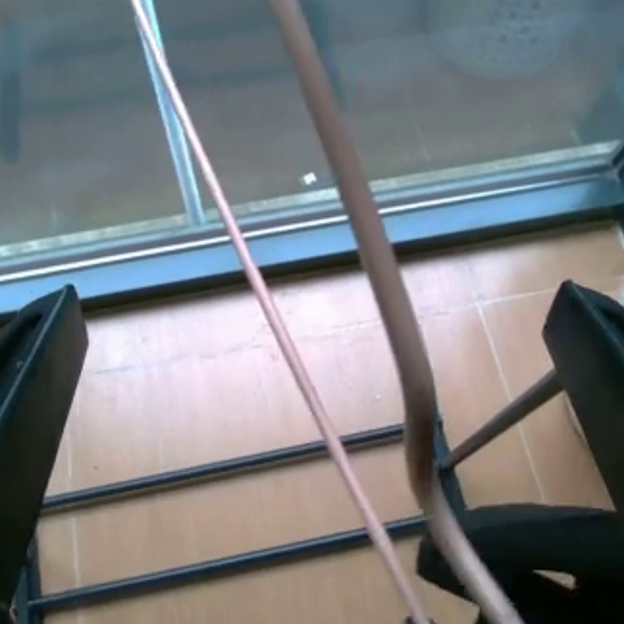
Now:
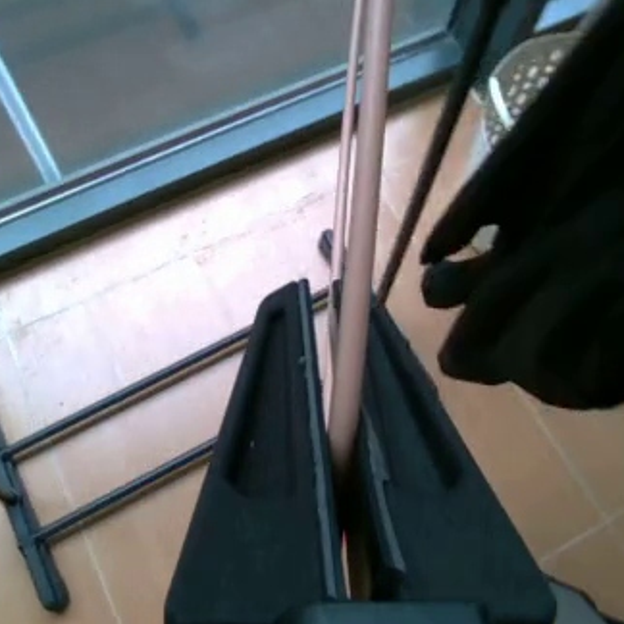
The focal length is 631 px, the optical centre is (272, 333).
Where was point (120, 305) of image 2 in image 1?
[182, 380]
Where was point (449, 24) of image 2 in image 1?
[616, 158]
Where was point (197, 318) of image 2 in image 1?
[255, 417]
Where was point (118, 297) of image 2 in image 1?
[183, 371]
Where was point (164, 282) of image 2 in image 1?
[233, 367]
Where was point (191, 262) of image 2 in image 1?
[266, 354]
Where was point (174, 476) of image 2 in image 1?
[183, 583]
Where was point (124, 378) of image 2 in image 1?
[164, 460]
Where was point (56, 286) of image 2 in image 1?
[127, 341]
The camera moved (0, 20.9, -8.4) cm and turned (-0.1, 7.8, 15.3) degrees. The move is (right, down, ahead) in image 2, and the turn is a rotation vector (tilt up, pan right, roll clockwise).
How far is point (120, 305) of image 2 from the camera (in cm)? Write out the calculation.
Match in image 1: (182, 380)
Lens distortion: small
Without the rotation = (182, 380) rotated by (0.1, -7.8, -15.3) degrees = (109, 415)
Disparity in y = 415 − 305 = 110 px
Pixels from centre = 415 − 333 = 82 px
Depth = (focal length × move down − pixels from centre × move ahead) ÷ disparity = (631 × 20.9 − 82 × (-8.4)) ÷ 110 = (13187.9 − (-688.8)) ÷ 110 = 13876.7 ÷ 110 = 126.2 cm
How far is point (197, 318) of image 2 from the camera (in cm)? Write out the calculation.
Match in image 1: (255, 417)
Lens distortion: small
Without the rotation = (255, 417) rotated by (0.1, -7.8, -15.3) degrees = (192, 430)
Disparity in y = 430 − 318 = 112 px
Pixels from centre = 430 − 333 = 97 px
Depth = (focal length × move down − pixels from centre × move ahead) ÷ disparity = (631 × 20.9 − 97 × (-8.4)) ÷ 112 = (13187.9 − (-814.8)) ÷ 112 = 14002.7 ÷ 112 = 125.0 cm
